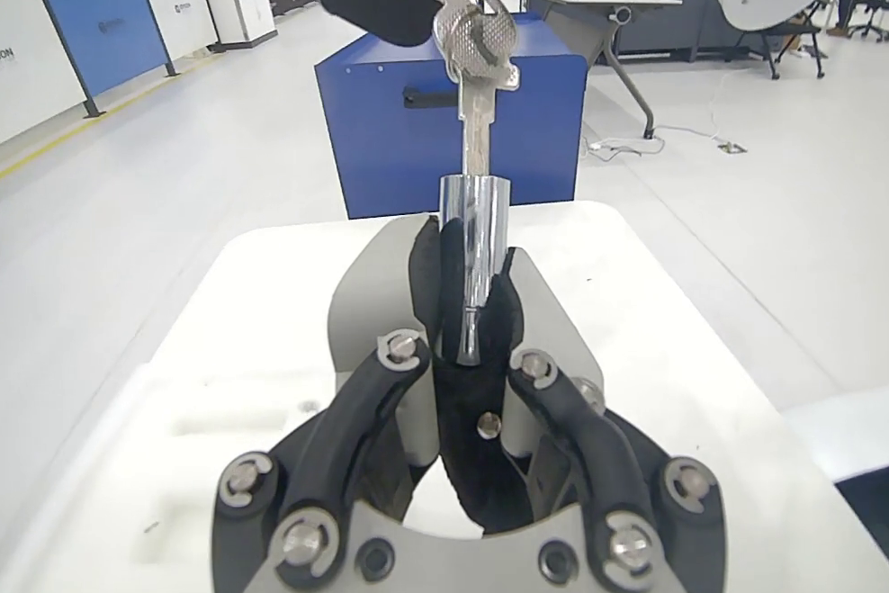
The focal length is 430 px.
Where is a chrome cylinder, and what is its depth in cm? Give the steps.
Position in the image: (477, 202)
Edges: (475, 175), (475, 364)
Size in the image = 364 - 175 = 189 px
Physical size ≈ 4.8 cm
Depth = focal length × physical size / size in the image = 430 × 4.8 / 189 = 10.9 cm
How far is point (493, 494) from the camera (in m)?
0.108
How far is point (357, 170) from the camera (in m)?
0.717
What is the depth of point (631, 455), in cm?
7.3
